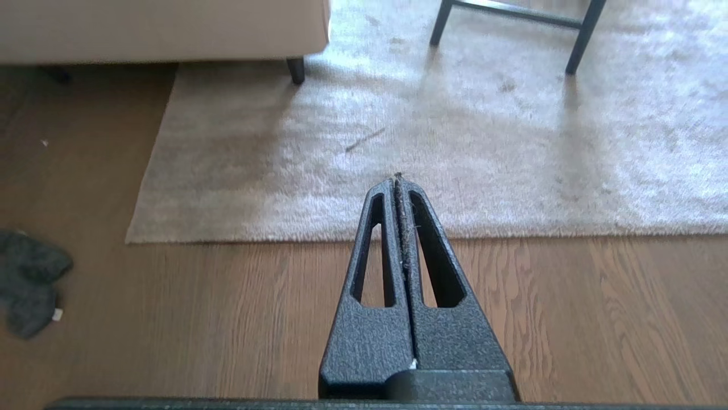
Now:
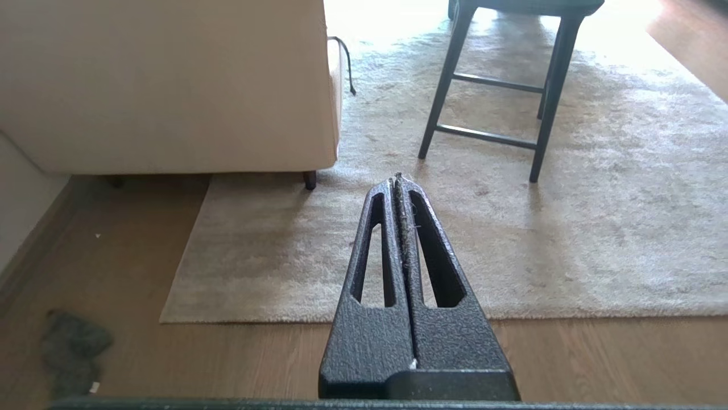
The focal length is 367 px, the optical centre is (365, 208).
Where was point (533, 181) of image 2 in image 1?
[571, 73]
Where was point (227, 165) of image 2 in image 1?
[187, 49]
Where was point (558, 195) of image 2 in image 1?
[600, 89]
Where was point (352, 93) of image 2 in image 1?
out of view
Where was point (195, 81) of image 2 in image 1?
out of view
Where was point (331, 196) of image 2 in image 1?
[324, 91]
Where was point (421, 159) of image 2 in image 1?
[433, 46]
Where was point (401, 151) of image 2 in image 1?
[408, 36]
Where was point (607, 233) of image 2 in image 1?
[656, 136]
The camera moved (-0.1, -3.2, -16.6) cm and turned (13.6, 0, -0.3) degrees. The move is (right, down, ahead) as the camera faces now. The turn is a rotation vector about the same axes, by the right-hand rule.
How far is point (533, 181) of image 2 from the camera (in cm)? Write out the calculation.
In image 1: (571, 73)
Lens distortion: small
Corrected for the turn = (571, 73) rotated by (-13.6, 0, 0.3) degrees = (560, 167)
Parallax in x = 560 − 533 = 27 px
Pixels from centre = 560 − 365 = 195 px
Depth = (focal length × move right − pixels from centre × move ahead) / parallax = (367 × (-0.1) − 195 × (-16.6)) / 27 = (-36.7 − (-3237)) / 27 = 3200.3 / 27 = 118.5 cm
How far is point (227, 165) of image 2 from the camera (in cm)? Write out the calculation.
In image 1: (187, 49)
Lens distortion: small
Corrected for the turn = (187, 49) rotated by (-13.6, 0, 0.3) degrees = (200, 144)
Parallax in x = 200 − 227 = -27 px
Pixels from centre = 200 − 365 = -165 px
Depth = (focal length × move right − pixels from centre × move ahead) / parallax = (367 × (-0.1) − (-165) × (-16.6)) / (-27) = (-36.7 − 2739) / (-27) = -2775.7 / (-27) = 102.8 cm
